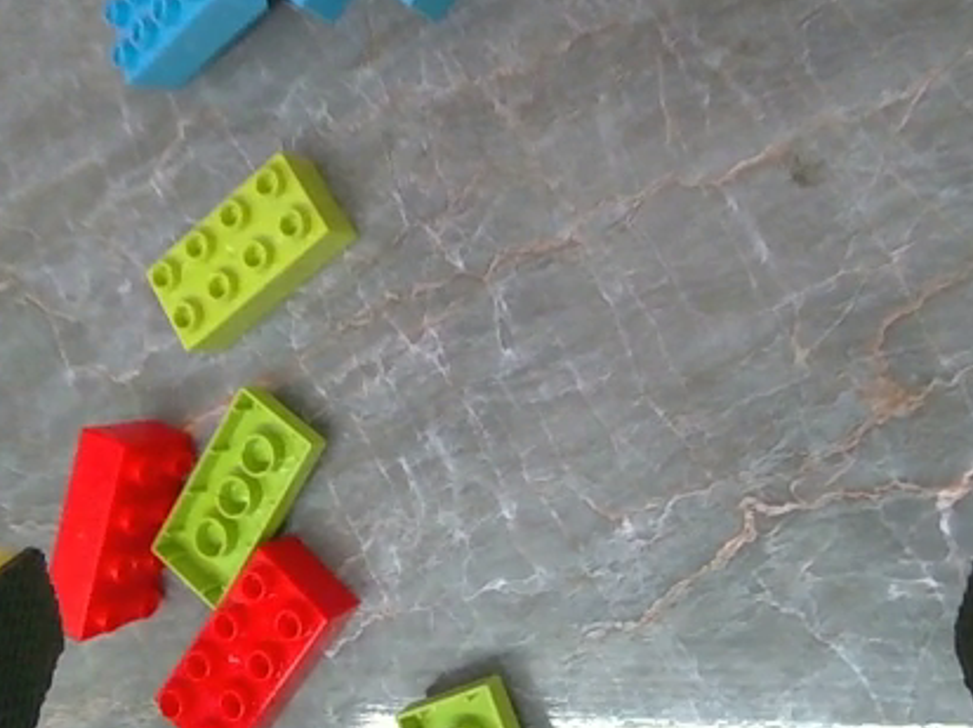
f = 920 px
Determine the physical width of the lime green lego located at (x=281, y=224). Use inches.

approx. 1.4 in

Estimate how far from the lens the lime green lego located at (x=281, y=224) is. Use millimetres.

approx. 280 mm

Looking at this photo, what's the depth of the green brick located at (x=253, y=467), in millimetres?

approx. 291 mm

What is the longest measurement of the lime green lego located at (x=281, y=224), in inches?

approx. 2.6 in

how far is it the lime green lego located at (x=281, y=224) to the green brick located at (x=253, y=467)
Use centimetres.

approx. 7.8 cm

